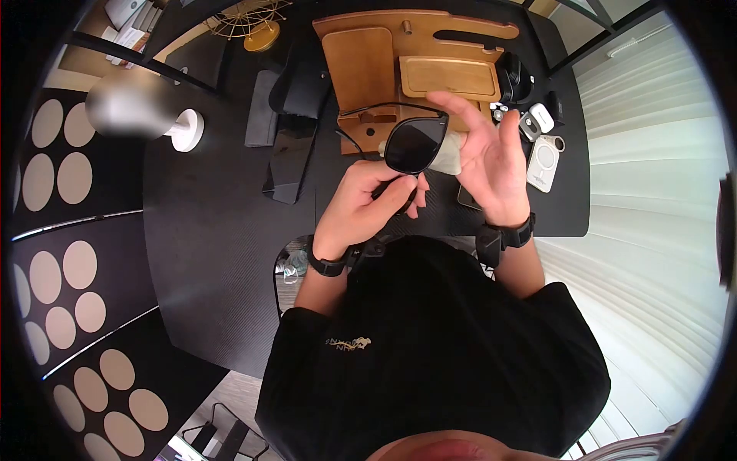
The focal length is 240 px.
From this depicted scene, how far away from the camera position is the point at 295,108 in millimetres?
372

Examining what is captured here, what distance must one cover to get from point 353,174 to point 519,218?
204mm

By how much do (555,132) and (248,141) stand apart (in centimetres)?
61.5

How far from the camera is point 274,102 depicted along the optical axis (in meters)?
0.36

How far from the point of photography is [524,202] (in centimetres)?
23.7

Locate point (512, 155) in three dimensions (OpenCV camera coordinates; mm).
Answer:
(123, -68, 178)

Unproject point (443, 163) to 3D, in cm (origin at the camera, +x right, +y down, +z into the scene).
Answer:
(7.3, -7.3, 24.0)

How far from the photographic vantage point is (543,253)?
2.064 ft

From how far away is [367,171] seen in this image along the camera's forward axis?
0.714ft

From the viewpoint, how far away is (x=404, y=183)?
219 millimetres

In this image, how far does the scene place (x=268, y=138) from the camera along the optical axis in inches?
15.11

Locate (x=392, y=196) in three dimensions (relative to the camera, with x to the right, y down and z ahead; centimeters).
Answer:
(1.5, -3.2, 21.5)

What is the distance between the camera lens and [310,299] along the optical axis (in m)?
0.35

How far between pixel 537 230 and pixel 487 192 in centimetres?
54.0

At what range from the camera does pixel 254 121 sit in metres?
0.37
